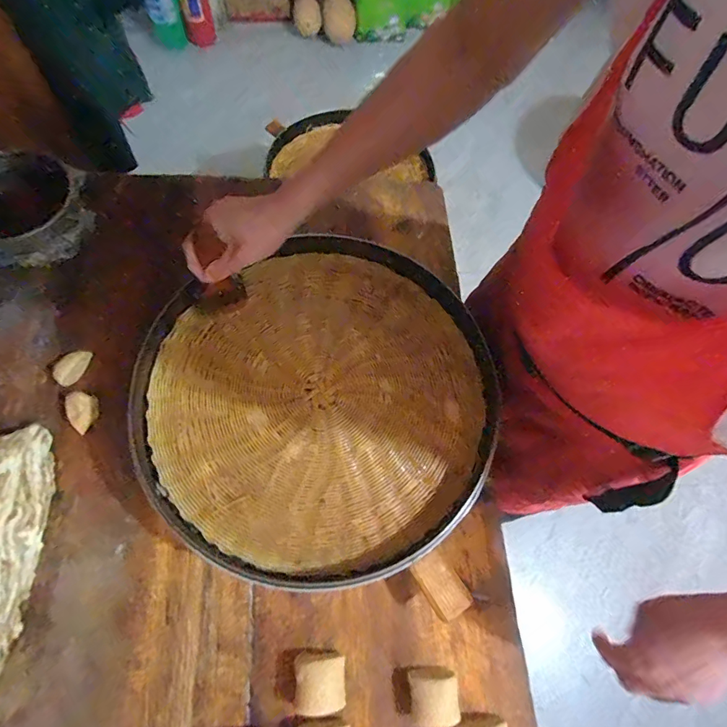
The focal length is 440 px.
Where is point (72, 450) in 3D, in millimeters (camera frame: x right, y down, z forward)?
(-389, 116, 583)

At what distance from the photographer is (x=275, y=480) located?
0.529m

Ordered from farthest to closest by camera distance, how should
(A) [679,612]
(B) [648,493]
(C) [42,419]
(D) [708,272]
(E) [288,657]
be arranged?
(C) [42,419] → (E) [288,657] → (B) [648,493] → (A) [679,612] → (D) [708,272]

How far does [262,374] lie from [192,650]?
0.337 meters

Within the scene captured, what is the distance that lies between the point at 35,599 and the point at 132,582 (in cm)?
11.4

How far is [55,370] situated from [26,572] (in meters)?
0.256

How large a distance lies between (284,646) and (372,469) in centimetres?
23.0

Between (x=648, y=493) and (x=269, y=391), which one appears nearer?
(x=648, y=493)

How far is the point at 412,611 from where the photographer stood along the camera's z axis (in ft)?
1.801

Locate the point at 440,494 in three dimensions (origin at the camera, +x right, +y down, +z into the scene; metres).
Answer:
(0.095, 0.161, 0.536)

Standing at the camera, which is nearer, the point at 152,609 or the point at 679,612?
the point at 679,612

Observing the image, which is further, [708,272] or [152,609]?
[152,609]

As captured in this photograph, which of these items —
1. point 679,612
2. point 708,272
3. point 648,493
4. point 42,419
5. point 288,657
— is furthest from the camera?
point 42,419

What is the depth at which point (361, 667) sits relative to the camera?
513 mm

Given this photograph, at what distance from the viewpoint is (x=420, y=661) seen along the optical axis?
1.717 ft

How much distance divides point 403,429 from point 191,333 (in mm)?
311

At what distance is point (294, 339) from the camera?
1.993ft

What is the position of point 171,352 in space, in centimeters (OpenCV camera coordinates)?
(-25.1, -1.5, 57.0)

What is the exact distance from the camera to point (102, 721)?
18.90 inches

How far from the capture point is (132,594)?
20.98 inches

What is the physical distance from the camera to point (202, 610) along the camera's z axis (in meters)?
0.530

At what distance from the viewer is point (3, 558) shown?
1.624 feet

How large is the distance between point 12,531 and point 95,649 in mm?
169
